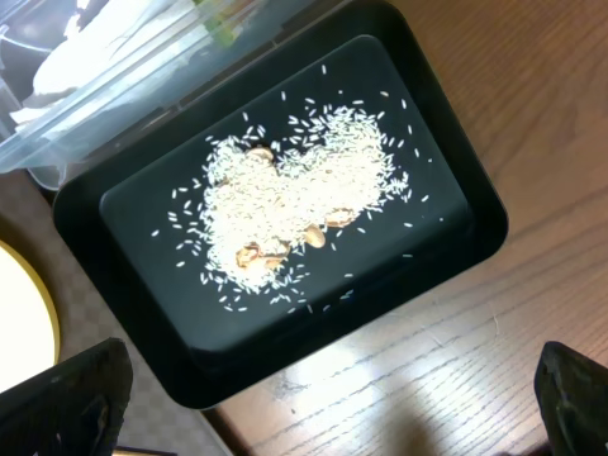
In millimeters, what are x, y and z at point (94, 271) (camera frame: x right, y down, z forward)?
(-149, 31, 302)

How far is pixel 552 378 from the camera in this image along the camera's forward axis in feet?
0.281

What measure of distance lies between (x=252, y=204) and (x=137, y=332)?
0.125m

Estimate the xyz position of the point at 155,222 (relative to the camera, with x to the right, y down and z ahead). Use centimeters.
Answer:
(-11.4, -0.4, 32.3)

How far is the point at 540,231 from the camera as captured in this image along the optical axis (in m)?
0.302

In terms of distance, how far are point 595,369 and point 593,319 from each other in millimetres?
295

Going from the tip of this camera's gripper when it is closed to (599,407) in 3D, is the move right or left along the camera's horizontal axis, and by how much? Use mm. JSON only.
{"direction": "right", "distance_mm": 48}

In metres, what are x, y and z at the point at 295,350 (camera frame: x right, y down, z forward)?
(-0.006, 0.092, 0.311)

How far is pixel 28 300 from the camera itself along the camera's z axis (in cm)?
33.9

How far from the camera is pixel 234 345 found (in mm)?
336

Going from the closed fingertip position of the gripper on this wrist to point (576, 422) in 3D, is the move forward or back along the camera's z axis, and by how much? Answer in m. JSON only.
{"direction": "back", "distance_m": 0.017}

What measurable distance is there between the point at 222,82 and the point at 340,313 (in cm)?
19.2

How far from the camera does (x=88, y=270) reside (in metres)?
0.297

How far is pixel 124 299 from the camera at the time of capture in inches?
12.35

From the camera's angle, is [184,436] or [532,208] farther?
[184,436]

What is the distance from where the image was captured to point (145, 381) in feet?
1.134

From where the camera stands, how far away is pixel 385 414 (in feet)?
1.103

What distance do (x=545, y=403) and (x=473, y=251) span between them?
215 millimetres

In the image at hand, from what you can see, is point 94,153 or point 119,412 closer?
point 119,412

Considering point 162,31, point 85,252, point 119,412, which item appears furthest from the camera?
point 85,252

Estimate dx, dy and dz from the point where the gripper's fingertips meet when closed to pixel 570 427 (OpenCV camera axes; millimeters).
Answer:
(49, 6, -15)

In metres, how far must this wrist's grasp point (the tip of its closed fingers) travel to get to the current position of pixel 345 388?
0.261

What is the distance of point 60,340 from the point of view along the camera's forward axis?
1.134ft

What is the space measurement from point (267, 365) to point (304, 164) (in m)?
0.155

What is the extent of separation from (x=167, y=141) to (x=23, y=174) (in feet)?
0.391

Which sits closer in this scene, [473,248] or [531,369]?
[473,248]

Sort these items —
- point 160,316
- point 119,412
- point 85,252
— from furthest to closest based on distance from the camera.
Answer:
point 160,316 → point 85,252 → point 119,412
